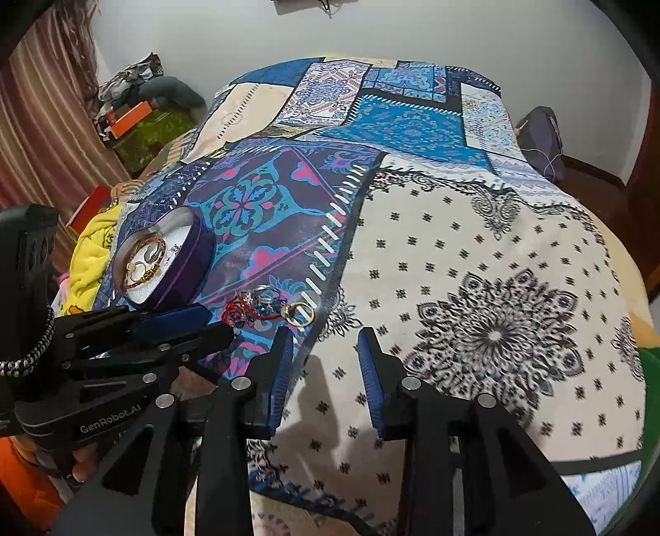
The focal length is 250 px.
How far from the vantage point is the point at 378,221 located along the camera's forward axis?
18.1cm

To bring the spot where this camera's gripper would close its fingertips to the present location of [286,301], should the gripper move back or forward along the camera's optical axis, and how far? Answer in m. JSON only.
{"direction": "forward", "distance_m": 0.047}

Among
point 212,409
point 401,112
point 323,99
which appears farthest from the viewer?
point 323,99

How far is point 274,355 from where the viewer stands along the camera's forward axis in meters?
0.095

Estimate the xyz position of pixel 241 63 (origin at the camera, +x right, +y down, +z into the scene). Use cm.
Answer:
(-46.7, -122.4, 106.2)

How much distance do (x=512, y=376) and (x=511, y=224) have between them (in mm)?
121

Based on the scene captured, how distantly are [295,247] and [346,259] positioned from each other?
3.9 cm

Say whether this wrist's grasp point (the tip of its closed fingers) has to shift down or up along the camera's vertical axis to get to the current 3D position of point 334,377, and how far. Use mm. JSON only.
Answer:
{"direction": "down", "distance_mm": 25}

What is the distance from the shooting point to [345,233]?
0.600 feet

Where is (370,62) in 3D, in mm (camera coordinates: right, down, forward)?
(133, -570, 507)

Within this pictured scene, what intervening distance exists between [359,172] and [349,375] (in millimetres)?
166

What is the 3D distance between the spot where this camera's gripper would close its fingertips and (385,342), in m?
0.044

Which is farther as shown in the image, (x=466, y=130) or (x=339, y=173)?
(x=466, y=130)

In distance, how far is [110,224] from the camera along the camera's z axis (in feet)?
1.410

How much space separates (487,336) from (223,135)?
58.7 centimetres

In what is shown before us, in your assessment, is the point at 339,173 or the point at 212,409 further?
the point at 339,173

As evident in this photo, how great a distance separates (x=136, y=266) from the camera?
0.189 metres

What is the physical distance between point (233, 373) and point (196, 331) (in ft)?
0.120

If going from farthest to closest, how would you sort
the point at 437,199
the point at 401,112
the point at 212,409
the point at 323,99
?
the point at 323,99 → the point at 401,112 → the point at 437,199 → the point at 212,409

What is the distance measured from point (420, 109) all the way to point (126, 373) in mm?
588

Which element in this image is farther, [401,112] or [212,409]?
[401,112]

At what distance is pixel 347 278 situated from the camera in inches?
6.87

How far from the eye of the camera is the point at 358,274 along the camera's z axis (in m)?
0.173

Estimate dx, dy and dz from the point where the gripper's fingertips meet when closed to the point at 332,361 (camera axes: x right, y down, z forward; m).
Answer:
(0.005, 0.017, 0.018)

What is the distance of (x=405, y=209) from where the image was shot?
17.9 cm

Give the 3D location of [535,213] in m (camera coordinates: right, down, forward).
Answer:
(0.170, -0.047, 0.145)

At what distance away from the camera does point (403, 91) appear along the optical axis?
0.442 meters
